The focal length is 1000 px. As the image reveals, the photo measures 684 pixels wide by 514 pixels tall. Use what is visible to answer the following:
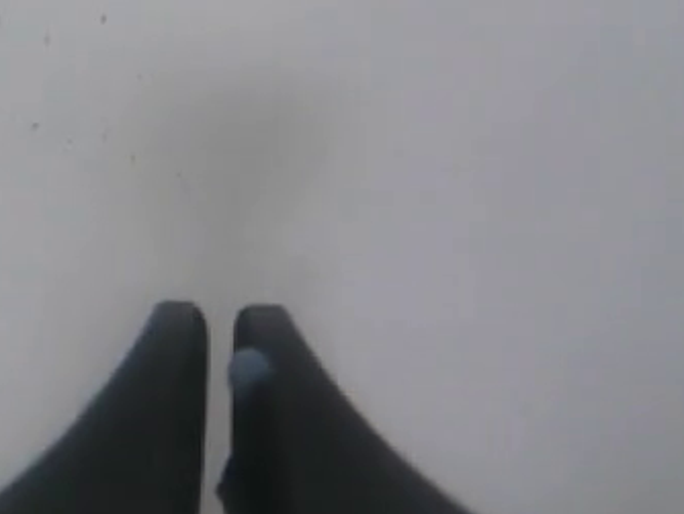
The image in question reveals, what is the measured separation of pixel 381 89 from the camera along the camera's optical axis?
58.5 cm

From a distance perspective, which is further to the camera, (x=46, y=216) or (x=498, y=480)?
(x=498, y=480)

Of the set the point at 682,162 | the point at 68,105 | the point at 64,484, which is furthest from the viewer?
the point at 682,162

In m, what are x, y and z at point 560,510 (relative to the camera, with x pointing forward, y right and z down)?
(0.763, 0.151, 0.176)

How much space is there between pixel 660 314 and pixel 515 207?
0.466 ft

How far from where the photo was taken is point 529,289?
0.68 meters

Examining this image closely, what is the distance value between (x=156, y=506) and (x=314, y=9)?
501 millimetres

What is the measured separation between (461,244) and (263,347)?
55.0 centimetres

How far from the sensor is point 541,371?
711 mm

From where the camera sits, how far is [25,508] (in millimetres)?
72

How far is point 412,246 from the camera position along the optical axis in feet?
2.09

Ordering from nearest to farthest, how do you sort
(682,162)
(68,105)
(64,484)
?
1. (64,484)
2. (68,105)
3. (682,162)

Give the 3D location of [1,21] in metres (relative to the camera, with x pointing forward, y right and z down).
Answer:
(0.506, -0.178, -0.123)

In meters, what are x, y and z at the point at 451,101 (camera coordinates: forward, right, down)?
(0.602, 0.065, -0.093)

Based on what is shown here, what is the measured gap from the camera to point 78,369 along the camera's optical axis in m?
0.59

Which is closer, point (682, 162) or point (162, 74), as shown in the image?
point (162, 74)

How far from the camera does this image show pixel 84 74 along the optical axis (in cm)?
52.9

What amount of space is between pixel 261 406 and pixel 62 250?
1.617 ft

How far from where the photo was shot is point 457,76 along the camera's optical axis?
0.60m

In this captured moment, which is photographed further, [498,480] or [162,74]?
[498,480]

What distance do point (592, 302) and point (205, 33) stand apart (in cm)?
32.2

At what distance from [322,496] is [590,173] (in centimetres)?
60.0

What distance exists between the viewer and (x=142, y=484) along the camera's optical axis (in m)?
0.08
